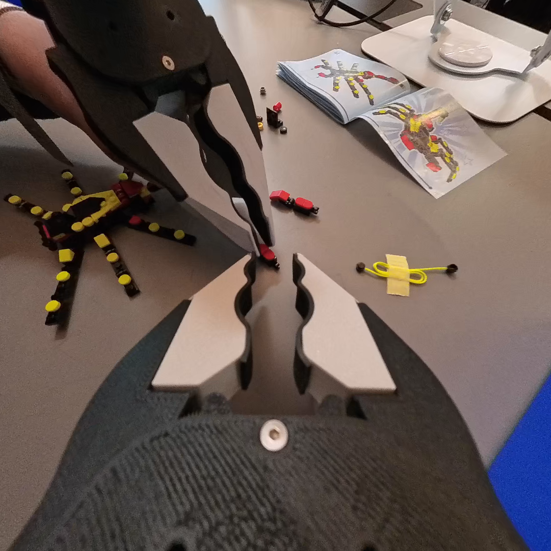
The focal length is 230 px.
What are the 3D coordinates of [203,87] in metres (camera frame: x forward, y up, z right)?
(0.133, 0.108, -0.041)

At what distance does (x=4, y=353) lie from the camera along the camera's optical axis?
15.9cm

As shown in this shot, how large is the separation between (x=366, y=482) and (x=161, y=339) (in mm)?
67

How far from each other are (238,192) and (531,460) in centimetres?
23.0

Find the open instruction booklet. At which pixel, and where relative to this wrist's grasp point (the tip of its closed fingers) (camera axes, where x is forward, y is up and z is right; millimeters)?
(387, 113), offset (79, 148, 113)

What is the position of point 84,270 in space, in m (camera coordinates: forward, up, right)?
(0.185, 0.004, -0.153)

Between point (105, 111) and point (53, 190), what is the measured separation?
0.180 m

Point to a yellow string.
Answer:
(402, 273)

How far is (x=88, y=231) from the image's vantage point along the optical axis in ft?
0.645

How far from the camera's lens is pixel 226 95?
138mm

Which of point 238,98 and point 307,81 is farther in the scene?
point 307,81

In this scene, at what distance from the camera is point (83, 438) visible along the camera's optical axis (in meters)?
0.052

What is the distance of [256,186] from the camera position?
0.504 ft

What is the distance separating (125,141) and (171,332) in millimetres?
96

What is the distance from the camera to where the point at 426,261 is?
0.600 ft

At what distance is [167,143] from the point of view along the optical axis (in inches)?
4.77

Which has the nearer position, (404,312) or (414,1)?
(404,312)

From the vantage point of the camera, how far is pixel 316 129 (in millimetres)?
254

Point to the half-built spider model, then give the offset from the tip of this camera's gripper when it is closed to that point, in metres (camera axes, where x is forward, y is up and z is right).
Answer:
[89, 214], offset (0.031, 0.034, -0.148)
